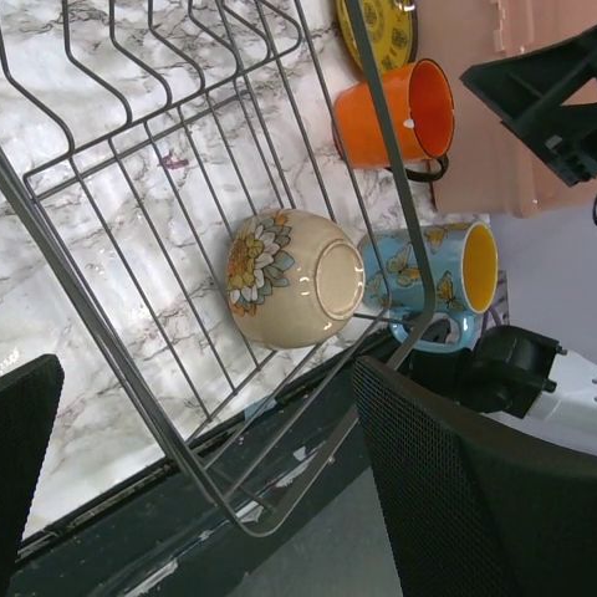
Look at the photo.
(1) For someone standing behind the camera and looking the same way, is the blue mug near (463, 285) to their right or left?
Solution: Right
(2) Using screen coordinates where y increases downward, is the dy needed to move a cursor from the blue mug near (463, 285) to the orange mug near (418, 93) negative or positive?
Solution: Negative
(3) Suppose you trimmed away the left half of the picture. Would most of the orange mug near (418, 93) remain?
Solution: Yes
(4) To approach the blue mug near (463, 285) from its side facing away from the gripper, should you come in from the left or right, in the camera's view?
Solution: Right
